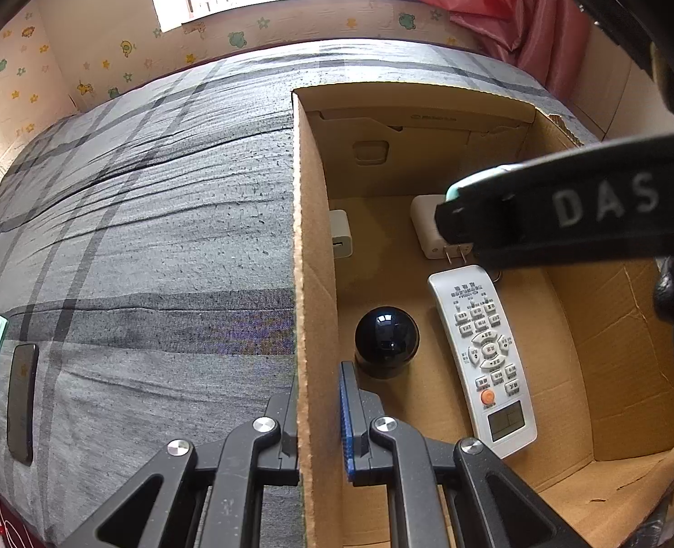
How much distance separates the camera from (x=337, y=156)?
22.3 centimetres

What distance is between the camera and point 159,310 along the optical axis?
0.671 ft

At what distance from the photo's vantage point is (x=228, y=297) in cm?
20.9

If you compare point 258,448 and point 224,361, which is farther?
point 224,361

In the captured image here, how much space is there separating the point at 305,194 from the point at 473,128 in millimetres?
184

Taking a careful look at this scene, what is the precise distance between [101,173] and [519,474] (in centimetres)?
69.8

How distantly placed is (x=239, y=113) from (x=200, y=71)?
418 mm

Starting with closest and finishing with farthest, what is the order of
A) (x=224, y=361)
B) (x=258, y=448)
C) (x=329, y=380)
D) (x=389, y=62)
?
(x=258, y=448)
(x=329, y=380)
(x=224, y=361)
(x=389, y=62)

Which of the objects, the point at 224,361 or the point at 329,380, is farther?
the point at 224,361

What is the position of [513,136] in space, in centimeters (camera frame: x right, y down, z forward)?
(16.7, -13.3, 20.2)

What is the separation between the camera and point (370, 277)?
0.213 metres

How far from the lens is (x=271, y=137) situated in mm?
334

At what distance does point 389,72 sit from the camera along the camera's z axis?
18.76 inches

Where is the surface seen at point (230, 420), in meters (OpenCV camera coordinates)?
(-0.070, 0.096, 0.156)

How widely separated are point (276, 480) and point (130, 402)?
0.180 metres

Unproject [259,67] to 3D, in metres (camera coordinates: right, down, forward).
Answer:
(-0.175, -0.504, 0.522)

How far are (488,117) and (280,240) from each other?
0.709 feet

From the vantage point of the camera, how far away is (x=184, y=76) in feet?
1.873

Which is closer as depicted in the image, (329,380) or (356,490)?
(329,380)

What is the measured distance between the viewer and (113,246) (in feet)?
0.830

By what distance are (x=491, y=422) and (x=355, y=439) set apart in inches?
4.71

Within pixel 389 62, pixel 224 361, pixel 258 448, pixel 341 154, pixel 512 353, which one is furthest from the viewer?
pixel 389 62

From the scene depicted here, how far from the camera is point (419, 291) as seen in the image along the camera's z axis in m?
0.205
